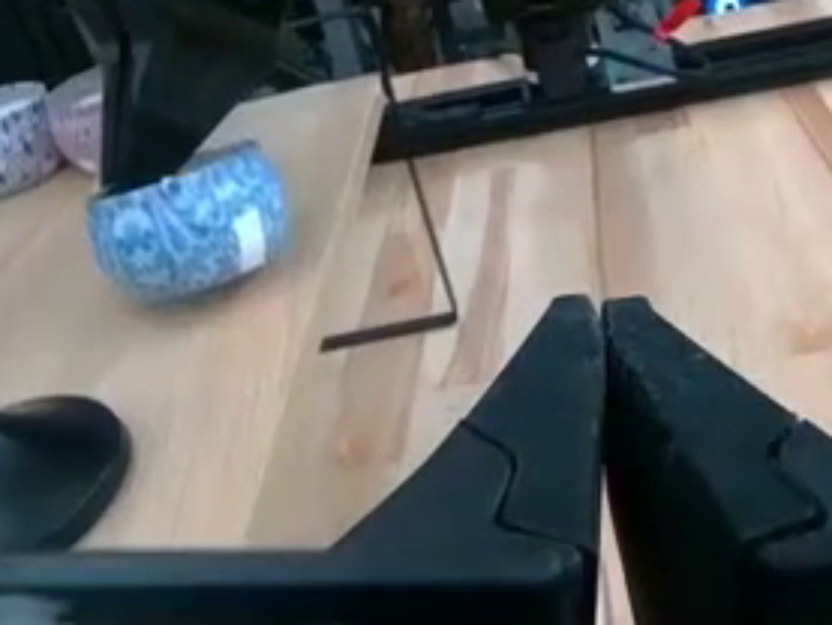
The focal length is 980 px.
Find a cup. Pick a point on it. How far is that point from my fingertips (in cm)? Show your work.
Where the fingertips would meet: pixel (618, 353), depth ≈ 10.9 cm
Cup: pixel (193, 220), depth ≈ 29.4 cm
Forward = object depth - fingertip depth = 29.4 - 10.9 = 18.5 cm
Right of the fingertips ≈ -10.9 cm
Down from the fingertips ≈ -0.8 cm
Distance = √(forward² + right² + down²) = √(18.5² + (-10.9)² + (-0.8)²) = 21.5 cm
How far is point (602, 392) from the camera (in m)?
0.084
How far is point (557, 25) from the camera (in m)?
0.716
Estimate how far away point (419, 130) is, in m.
0.741
